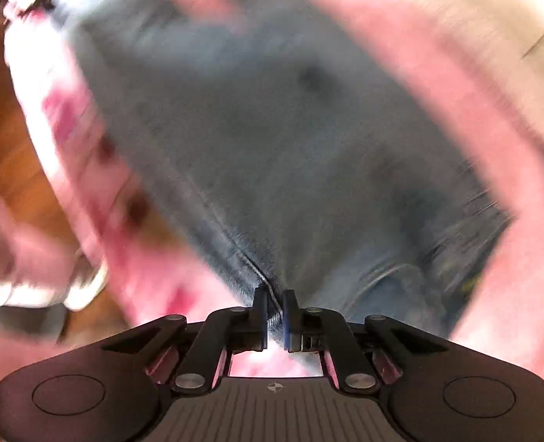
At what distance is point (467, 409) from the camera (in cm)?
3.9

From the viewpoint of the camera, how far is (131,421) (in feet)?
0.133

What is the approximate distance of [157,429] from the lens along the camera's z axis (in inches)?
1.60

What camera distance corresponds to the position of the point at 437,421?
39 mm

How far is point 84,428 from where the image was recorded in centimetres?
3.5

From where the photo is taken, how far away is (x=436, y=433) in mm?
36

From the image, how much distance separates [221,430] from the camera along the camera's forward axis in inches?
1.67
